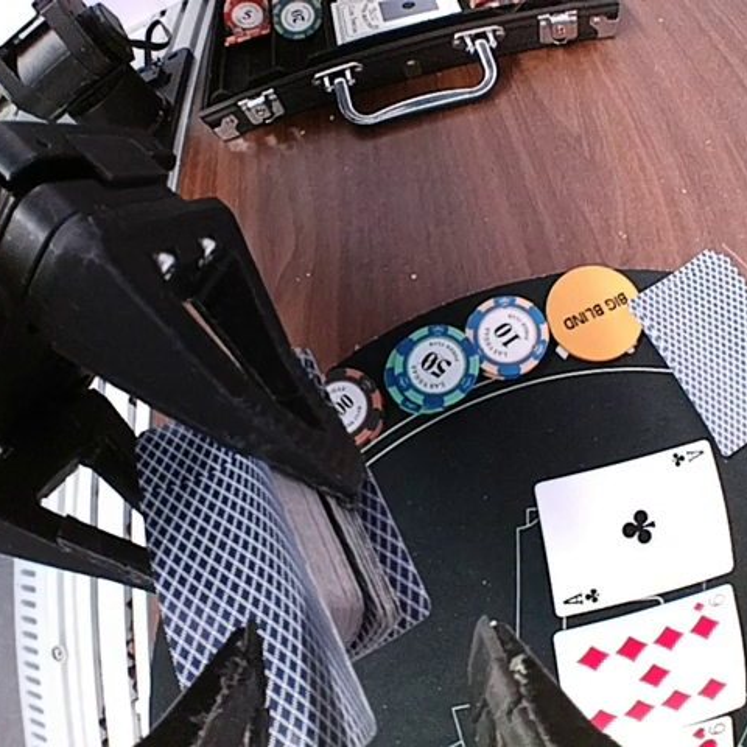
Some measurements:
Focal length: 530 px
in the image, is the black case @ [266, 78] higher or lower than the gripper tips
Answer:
In the image, the black case @ [266, 78] appears higher than the gripper tips.
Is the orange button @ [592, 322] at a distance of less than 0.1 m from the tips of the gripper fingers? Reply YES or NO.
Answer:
NO.
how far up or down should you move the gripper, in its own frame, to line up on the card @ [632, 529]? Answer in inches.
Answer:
The up/down move of the end effector in its own frame that lines it up with the card @ [632, 529] is 2.3 in down.
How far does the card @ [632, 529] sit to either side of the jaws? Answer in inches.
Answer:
Close to 4.5 in right.
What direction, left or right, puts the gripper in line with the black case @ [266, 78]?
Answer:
Pretty sure it's left.
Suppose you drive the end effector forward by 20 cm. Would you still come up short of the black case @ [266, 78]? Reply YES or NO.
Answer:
YES.
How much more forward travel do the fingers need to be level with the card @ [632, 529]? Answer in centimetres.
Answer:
Looks like 9.5 cm.
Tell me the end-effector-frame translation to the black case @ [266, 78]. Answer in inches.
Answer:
You'd move 2.6 in left, 5.5 in up and 11.9 in forward.
